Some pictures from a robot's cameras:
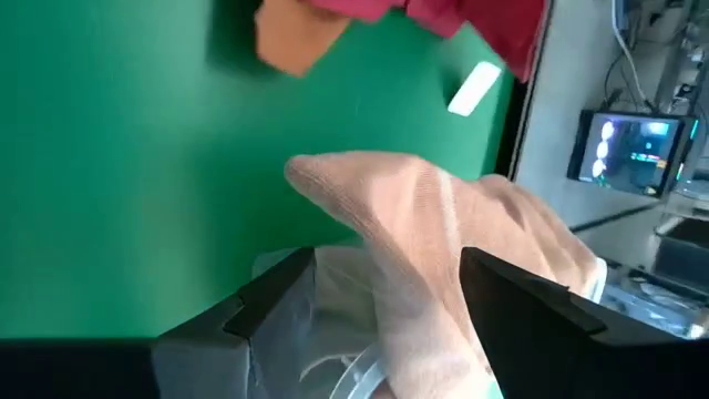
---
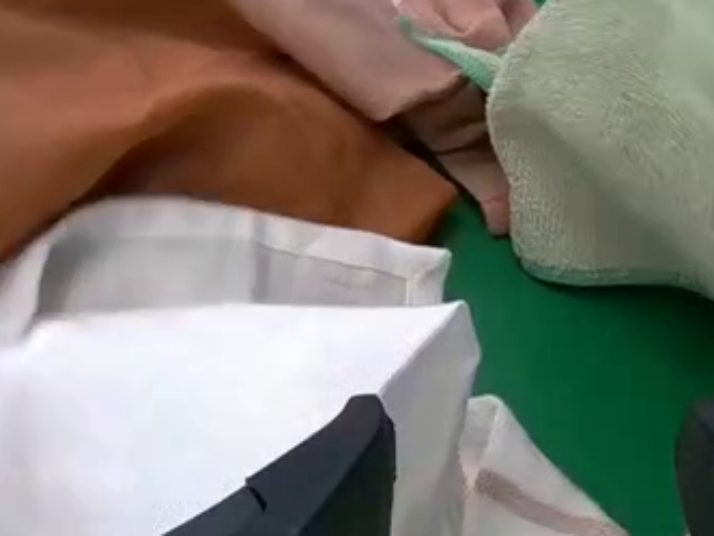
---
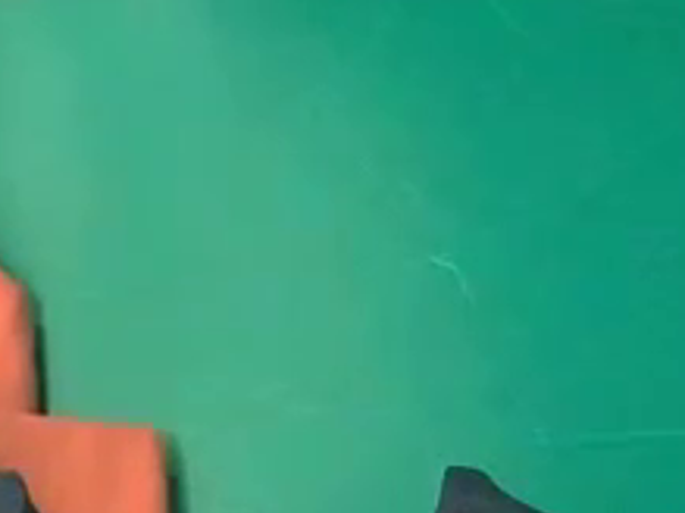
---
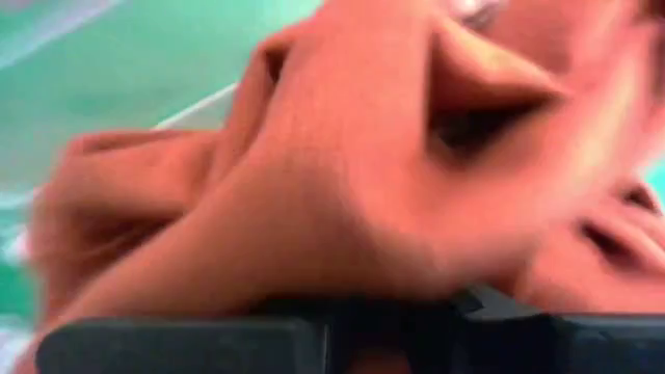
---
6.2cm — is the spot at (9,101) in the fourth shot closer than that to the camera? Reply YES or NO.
NO
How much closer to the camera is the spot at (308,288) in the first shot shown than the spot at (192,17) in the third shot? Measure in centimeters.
22cm
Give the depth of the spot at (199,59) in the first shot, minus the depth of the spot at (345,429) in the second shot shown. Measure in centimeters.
8cm
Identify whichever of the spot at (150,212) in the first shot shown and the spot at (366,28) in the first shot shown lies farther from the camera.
the spot at (366,28) in the first shot shown
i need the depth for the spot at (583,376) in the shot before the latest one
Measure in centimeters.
25cm
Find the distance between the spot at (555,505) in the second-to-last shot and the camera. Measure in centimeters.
24cm
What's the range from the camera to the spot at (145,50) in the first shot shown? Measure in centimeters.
16cm
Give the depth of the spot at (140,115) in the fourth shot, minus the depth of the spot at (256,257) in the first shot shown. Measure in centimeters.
-9cm
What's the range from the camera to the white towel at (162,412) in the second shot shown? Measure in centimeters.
16cm
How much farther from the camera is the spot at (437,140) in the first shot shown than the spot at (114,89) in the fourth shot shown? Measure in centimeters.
16cm
